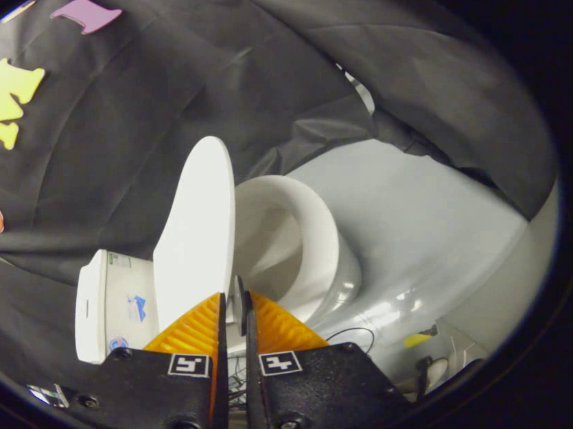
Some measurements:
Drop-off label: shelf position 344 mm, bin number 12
**Question:** Which has the lower depth value, the tank at pixel <111, 306> or the point at <271, 57>?
**Answer:** the tank at pixel <111, 306>

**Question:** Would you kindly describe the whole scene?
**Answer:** A gripper with orange ribbed fingers is seen above a white toilet with its lid raised. Black fabric covers much of the background, and a shiny grey surface lies beside the toilet. A few colourful flat pieces are visible near the upper left.

**Question:** Depth comparison between the point at <162, 155> and the point at <134, 212>: which is farther?
**Answer:** the point at <134, 212>

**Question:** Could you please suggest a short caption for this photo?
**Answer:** Gripper above a white toilet

**Question:** Please tell me the depth of the point at <90, 229> as seen from the camera. I need it in mm.
**Answer:** 806 millimetres

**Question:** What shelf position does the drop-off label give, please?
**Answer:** 344 mm

**Question:** please estimate depth for the point at <333, 71>
I need it in mm.
**Answer:** 649 millimetres

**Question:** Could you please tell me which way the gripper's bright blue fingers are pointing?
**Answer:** The gripper's fingers are orange rather than blue, and they point up toward the toilet in the image.

